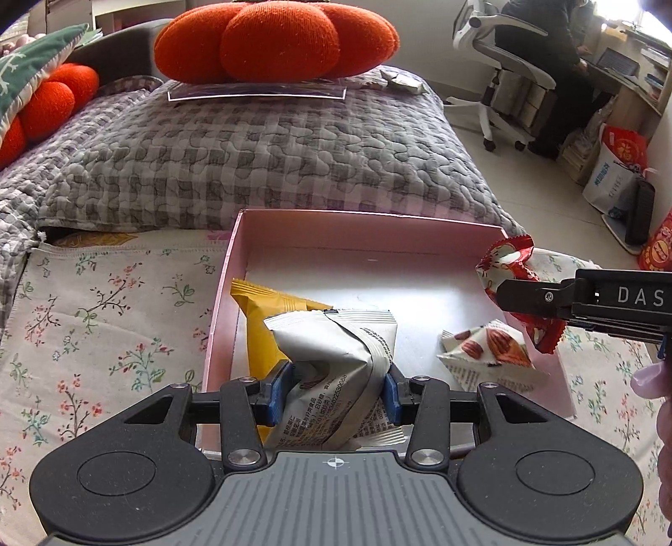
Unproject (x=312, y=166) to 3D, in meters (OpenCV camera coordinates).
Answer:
(-0.023, -0.115, 0.276)

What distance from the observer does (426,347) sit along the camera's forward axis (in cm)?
23.7

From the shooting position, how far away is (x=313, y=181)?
10.88 inches

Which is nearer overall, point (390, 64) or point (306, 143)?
point (306, 143)

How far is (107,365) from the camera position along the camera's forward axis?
19.2 centimetres

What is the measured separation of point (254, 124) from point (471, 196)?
243 mm

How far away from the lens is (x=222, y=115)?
0.991 ft

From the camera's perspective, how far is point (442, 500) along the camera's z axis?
0.046 metres

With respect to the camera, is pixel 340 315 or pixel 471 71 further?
pixel 471 71

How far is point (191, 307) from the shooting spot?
0.236 m

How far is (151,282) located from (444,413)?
255mm

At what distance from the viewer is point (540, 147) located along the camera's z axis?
54.78 inches

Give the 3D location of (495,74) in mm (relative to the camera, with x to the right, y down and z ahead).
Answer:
(759, -1036, 1094)

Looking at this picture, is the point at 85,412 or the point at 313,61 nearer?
the point at 85,412

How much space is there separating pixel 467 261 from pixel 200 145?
293 millimetres

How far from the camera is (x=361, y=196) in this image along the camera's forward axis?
0.930 feet

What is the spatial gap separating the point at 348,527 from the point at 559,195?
1592mm

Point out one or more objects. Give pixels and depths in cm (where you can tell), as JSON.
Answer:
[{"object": "almond packet", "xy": [489, 357], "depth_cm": 18.3}, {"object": "pink box", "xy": [370, 229], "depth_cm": 27.1}, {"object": "floral-clothed bench", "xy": [105, 303], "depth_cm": 22.2}, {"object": "yellow packet", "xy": [259, 325]}, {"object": "grey-white snack packet", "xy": [336, 365], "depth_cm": 11.8}, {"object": "grey quilt", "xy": [261, 155], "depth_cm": 27.1}]
